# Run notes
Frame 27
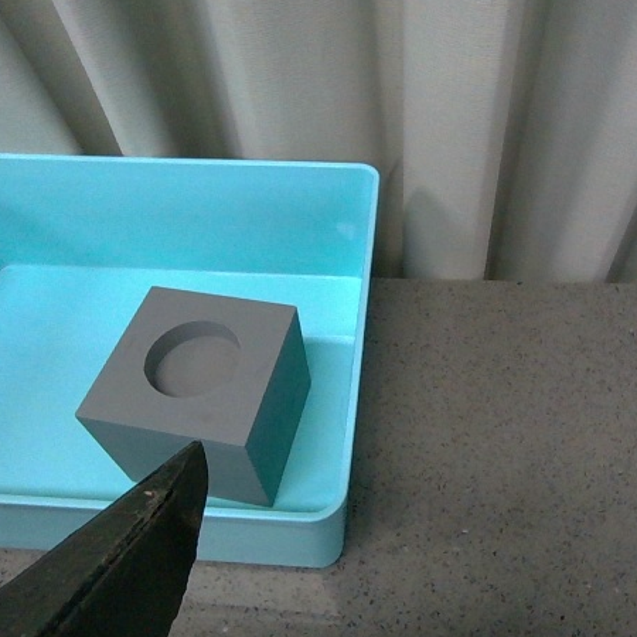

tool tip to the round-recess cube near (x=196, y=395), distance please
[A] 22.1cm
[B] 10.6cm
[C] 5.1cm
[A] 22.1cm

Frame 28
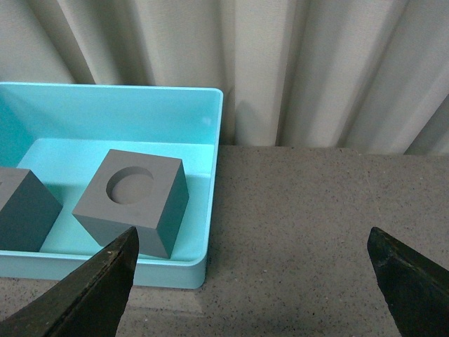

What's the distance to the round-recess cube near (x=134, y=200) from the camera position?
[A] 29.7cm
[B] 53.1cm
[A] 29.7cm

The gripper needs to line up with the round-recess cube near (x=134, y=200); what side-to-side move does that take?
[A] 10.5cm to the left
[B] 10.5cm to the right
[A] 10.5cm to the left

